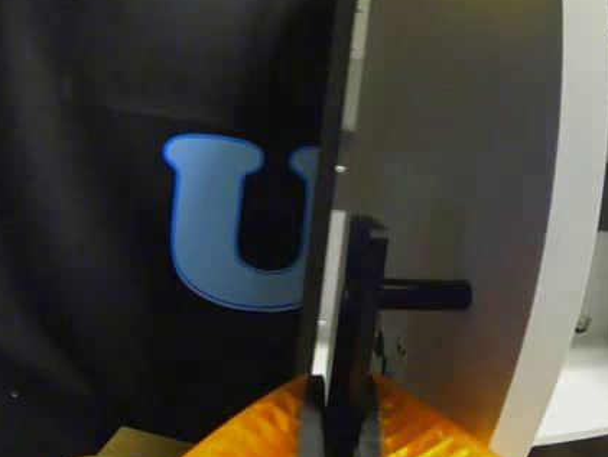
Question: Which has the larger depth value, the dark bar handle at (367, 292) or the point at (6, 224)?
Answer: the point at (6, 224)

Question: For this image, determine the depth of the point at (135, 88). Roughly is fine.
Answer: 27 centimeters

Question: Is the point at (155, 320) more in the foreground than the point at (600, 391)? True or false?
Answer: false

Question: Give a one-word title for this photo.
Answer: Handle

Question: I'm checking: the point at (205, 399) further than 20 centimeters from the camera? True or false?
Answer: true

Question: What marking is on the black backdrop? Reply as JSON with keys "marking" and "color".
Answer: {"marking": "large letter U", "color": "blue"}

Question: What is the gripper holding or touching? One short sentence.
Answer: It appears to be gripping or touching a dark handle on a door-like panel.

